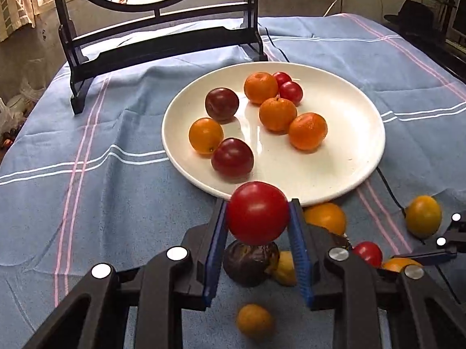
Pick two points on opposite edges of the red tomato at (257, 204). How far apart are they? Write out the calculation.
Real span ≈ 3.0 cm
Opposite edges: (257, 181), (257, 245)
Span in the image = 245 - 181 = 64 px
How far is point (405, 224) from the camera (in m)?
0.211
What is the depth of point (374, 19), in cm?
117.9
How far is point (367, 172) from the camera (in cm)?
21.3
